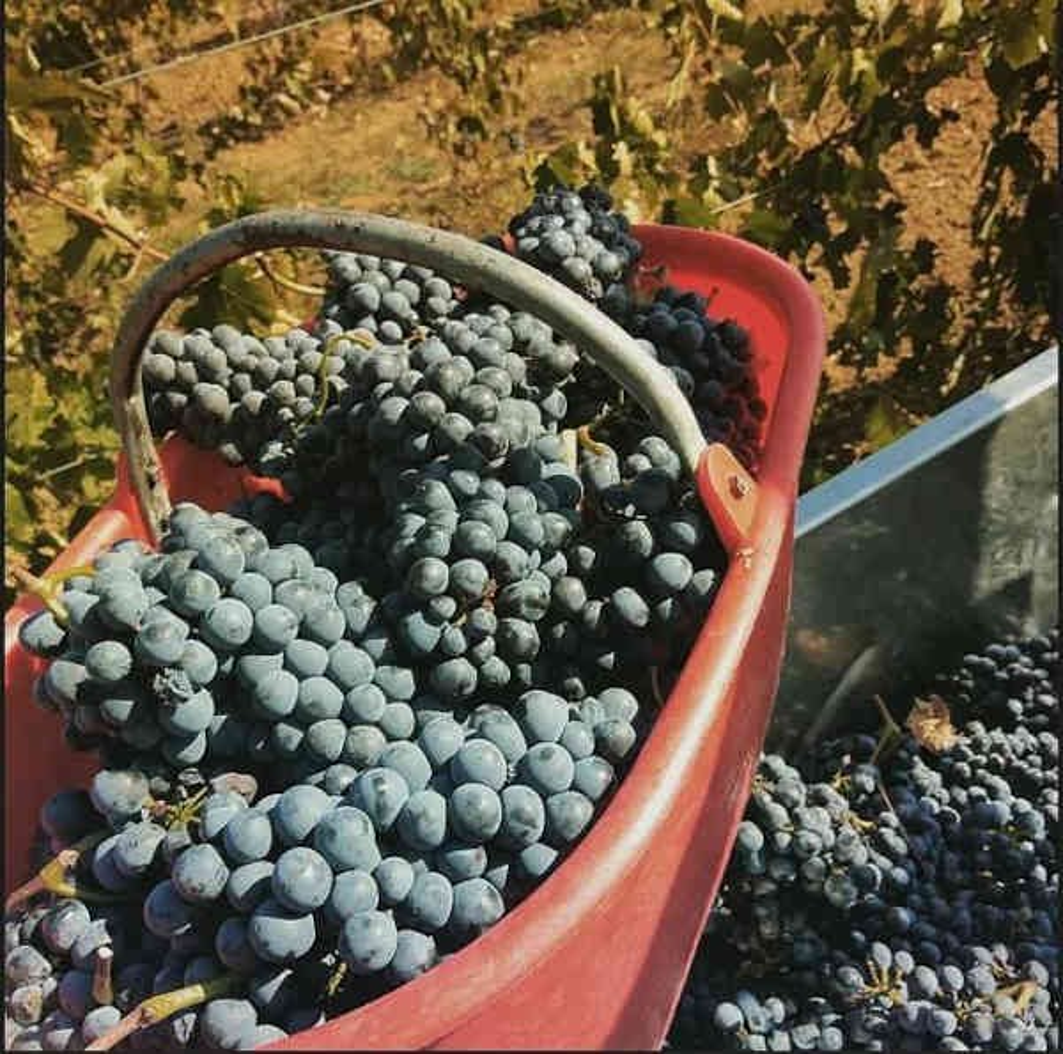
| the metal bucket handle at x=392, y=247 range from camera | 61.9 centimetres |
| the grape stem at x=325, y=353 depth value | 73.3 centimetres |
